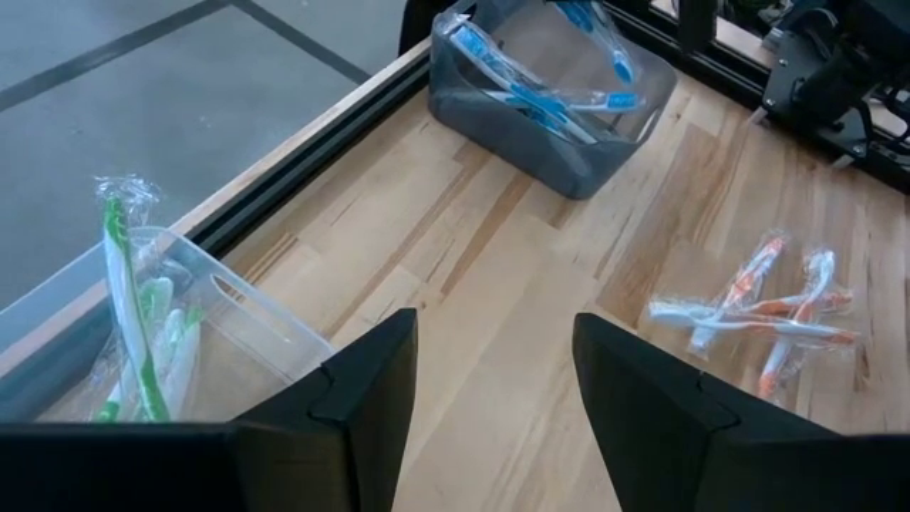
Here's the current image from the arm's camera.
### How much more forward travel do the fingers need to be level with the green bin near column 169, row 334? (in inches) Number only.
4.9

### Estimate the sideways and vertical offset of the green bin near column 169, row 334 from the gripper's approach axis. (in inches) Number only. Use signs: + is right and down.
[-6.6, 2.7]

